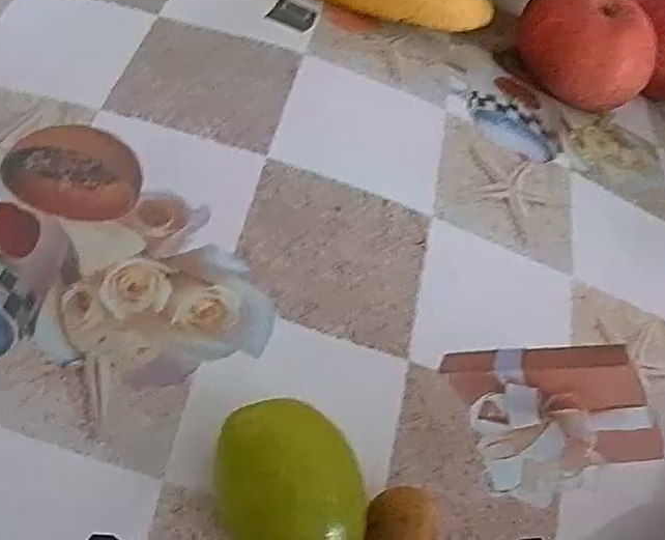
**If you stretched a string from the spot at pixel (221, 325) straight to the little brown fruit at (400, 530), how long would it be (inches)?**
3.3 inches

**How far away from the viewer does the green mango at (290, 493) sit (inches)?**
5.9 inches

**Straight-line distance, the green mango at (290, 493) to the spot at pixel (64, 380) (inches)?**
3.1 inches

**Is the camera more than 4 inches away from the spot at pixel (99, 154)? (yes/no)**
yes

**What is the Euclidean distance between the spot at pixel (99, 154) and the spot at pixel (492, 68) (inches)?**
7.9 inches

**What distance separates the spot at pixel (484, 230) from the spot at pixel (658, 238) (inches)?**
4.2 inches

